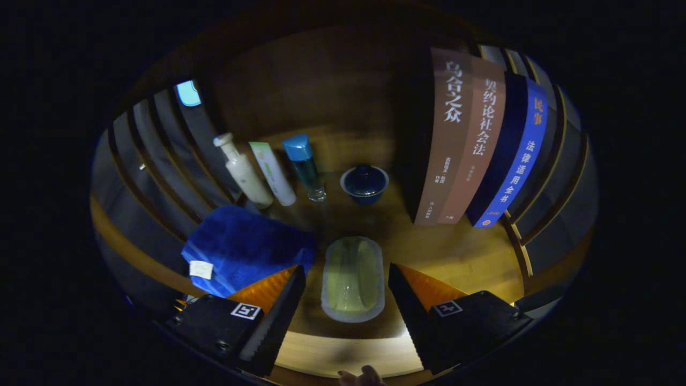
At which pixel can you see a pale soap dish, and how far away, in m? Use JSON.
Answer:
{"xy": [353, 279], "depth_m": 0.183}

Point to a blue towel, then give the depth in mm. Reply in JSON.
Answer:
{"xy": [244, 246], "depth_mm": 188}

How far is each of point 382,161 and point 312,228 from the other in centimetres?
20.5

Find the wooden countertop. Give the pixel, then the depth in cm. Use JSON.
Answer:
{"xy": [455, 258], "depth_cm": 19.7}

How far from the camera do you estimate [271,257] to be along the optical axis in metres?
0.180

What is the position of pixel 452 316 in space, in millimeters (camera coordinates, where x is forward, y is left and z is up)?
(52, -49, -62)

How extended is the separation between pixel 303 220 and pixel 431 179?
0.209 m

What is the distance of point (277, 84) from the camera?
22.3cm

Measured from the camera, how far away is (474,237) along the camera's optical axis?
211 millimetres

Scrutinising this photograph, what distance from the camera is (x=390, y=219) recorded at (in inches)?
10.45

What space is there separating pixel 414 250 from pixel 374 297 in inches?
3.74

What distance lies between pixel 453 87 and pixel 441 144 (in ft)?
0.219

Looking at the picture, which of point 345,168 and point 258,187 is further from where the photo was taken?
point 345,168

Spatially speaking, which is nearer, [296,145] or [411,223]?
[296,145]

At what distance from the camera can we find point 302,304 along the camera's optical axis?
0.182m

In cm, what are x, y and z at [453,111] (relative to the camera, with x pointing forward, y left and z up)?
(11.3, -9.2, 8.8)

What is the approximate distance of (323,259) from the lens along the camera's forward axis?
0.752 ft

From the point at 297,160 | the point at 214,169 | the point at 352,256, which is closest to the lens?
the point at 352,256

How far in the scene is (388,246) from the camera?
0.231m

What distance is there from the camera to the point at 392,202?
28.9 centimetres
